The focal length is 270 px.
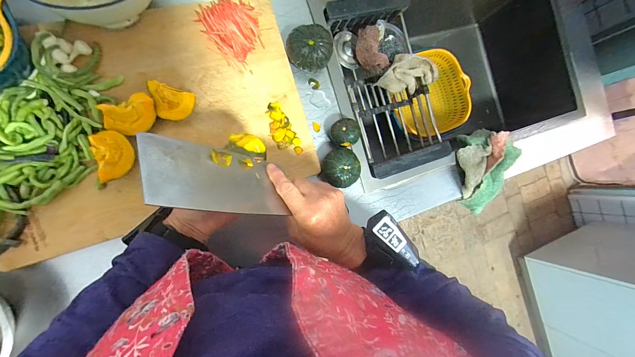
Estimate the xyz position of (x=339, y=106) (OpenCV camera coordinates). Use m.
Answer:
(0.044, -0.144, 0.531)

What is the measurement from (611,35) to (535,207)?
3.383 feet

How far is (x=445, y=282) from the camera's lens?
0.319 m

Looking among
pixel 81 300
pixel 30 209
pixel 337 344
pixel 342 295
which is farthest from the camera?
pixel 30 209

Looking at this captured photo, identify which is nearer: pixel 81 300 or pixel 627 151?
pixel 81 300

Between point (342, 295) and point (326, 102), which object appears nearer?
point (342, 295)

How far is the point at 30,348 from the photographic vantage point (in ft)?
0.783

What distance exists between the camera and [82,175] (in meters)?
0.406

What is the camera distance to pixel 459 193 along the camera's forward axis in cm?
60.1

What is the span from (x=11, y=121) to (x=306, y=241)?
0.442m

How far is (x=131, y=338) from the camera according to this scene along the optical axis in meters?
0.170

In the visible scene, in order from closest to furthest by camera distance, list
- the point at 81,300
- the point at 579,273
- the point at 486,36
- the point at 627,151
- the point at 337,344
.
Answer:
the point at 337,344
the point at 81,300
the point at 486,36
the point at 579,273
the point at 627,151

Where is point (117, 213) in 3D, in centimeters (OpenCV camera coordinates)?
(-31.9, 5.7, 42.6)

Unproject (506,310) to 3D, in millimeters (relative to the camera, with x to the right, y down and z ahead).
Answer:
(1164, 811, 1636)

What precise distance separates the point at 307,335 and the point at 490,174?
1.907 ft

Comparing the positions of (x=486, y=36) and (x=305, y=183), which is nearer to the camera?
(x=305, y=183)

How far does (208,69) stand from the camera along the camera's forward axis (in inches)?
18.04

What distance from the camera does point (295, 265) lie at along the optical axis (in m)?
0.213

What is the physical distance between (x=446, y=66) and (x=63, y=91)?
2.833ft

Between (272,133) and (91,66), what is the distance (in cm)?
29.3

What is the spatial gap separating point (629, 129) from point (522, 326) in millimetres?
1392

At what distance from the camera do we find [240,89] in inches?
18.51

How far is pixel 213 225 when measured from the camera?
33.7 centimetres
